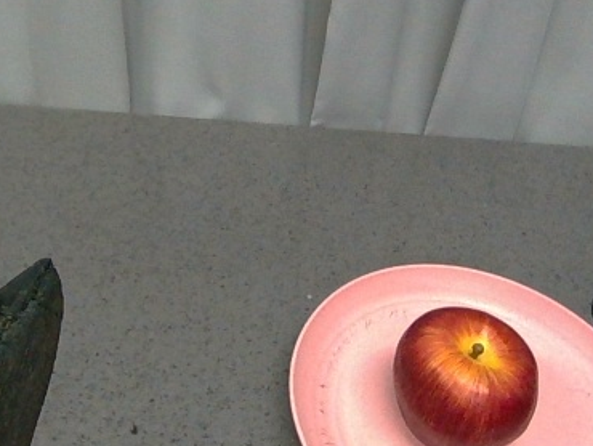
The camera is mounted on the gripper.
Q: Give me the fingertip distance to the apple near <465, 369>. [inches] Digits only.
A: 11.1
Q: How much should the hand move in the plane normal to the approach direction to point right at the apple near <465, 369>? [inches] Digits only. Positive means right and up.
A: (4.0, -8.0)
